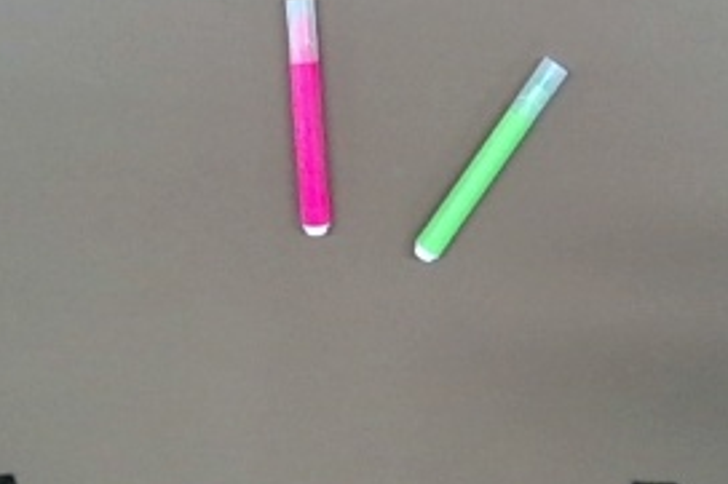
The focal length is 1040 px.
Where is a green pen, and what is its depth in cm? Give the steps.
Position in the image: (517, 121)
Edges: (420, 259), (558, 62)
Size in pixels = √((558 - 420)² + (259 - 62)²) = 241 px
Physical size ≈ 13.5 cm
Depth = focal length × physical size / size in pixels = 1040 × 13.5 / 241 = 58.3 cm
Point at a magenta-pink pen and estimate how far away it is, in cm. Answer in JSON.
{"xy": [303, 9], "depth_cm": 56.7}
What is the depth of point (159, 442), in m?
0.61
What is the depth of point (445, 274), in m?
0.60
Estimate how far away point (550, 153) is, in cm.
58.6
